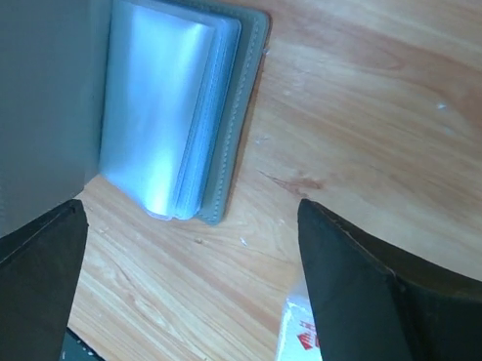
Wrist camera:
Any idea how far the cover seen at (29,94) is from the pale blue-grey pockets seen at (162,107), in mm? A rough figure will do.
around 56 millimetres
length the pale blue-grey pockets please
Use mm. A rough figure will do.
around 96 millimetres
